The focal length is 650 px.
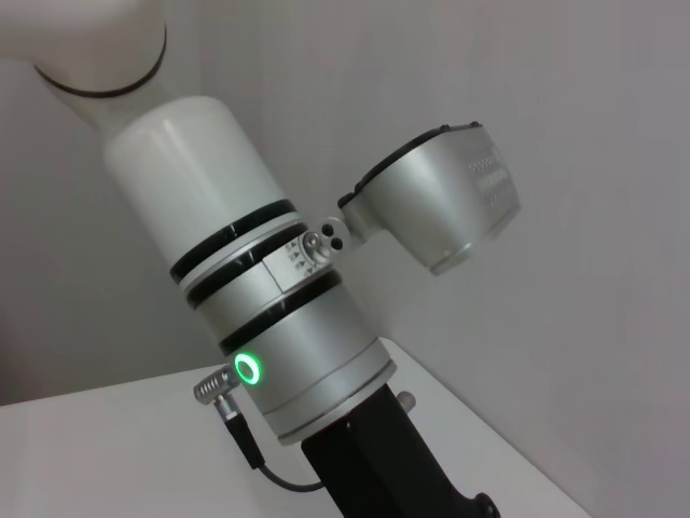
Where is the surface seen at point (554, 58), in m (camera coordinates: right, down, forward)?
(0.183, -0.183, 0.597)

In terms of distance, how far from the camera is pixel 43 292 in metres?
1.116

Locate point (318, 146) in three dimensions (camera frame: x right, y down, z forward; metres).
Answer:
(-0.052, -0.176, 1.005)

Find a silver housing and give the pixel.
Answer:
[442,206]

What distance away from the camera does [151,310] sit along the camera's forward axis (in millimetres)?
1149

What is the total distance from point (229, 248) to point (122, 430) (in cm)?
47.9

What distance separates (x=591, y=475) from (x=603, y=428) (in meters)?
0.054

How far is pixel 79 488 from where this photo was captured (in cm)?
59.6

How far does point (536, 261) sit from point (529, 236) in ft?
0.084

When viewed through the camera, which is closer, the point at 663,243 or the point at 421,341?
the point at 663,243

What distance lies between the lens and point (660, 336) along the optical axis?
54.2 cm

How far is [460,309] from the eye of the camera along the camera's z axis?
2.545 feet

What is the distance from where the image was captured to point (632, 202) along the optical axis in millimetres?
547

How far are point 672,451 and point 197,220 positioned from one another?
46.1 centimetres

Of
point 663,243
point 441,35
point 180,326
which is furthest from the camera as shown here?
point 180,326

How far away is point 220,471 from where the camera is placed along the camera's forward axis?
62.6 centimetres

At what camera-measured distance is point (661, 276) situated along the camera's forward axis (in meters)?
0.533

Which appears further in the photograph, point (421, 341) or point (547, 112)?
point (421, 341)
